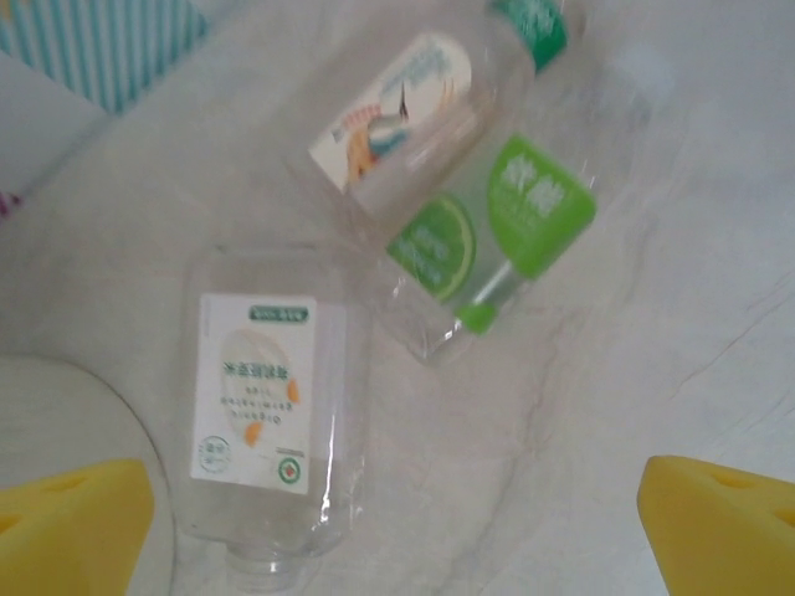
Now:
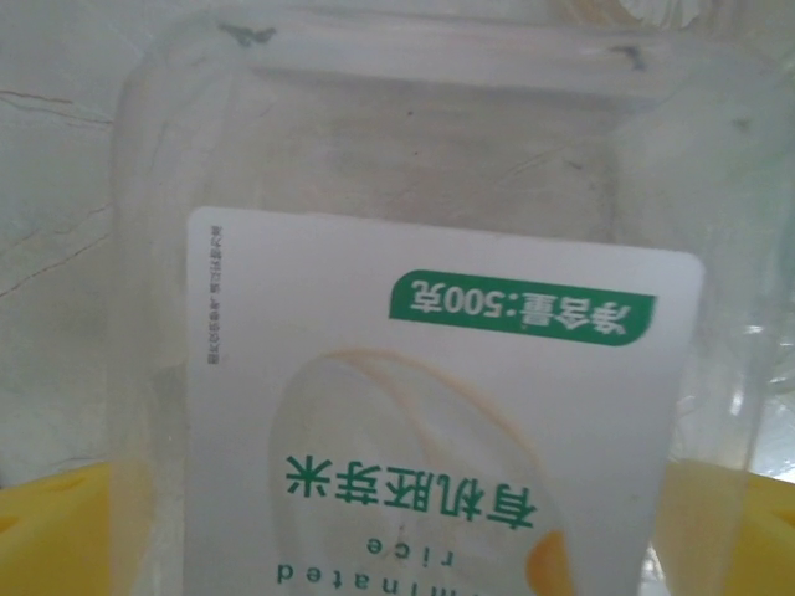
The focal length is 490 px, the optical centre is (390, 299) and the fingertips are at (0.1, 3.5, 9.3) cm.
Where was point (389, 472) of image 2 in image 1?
[250, 365]
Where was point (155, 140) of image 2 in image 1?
[196, 281]
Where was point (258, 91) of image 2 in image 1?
[225, 265]
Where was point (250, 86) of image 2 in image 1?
[219, 262]
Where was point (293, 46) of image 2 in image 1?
[230, 252]
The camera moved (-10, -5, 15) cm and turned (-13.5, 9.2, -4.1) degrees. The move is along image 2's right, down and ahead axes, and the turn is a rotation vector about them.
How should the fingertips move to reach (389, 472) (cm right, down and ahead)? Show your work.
Same point in image 1: (250, 365)
Lens distortion: small
Without the rotation = (250, 365) rotated by (13.5, -9.2, 4.1) degrees = (160, 236)
Parallax in y = 236 - 472 = -236 px
Pixels from centre = 236 - 299 = -63 px
Depth = (focal length · move down - pixels from centre · move ahead) / parallax = (490 · (-5) - (-63) · 15) / (-236) = (-2450 - (-945)) / (-236) = -1505 / (-236) = 6.4 cm
Right of the camera = (x - centre x) · depth / focal length = (389 - 390) · 6.4 / 490 = 0.0 cm
Down from the camera = (y - centre y) · depth / focal length = (472 - 299) · 6.4 / 490 = 2.3 cm
From the fingertips = (right, down, depth) - fingertips = (0.0, 2.3, 6.4) - (0.1, 3.5, 9.3) = (-0.1, -1.2, -2.9) cm
Would the fingertips close on that exact spot? no
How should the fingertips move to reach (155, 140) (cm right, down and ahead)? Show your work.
Same point in image 1: (196, 281)
Lens distortion: too large to triangulate
Estimated depth ≈ 11.1 cm
Right of the camera = (x - centre x) · depth / focal length = (155 - 390) · 11.1 / 490 = -5.3 cm
Down from the camera = (y - centre y) · depth / focal length = (140 - 299) · 11.1 / 490 = -3.6 cm
From the fingertips = (right, down, depth) - fingertips = (-5.3, -3.6, 11.1) - (0.1, 3.5, 9.3) = (-5.4, -7.1, 1.8) cm
Would the fingertips close on that exact spot? no
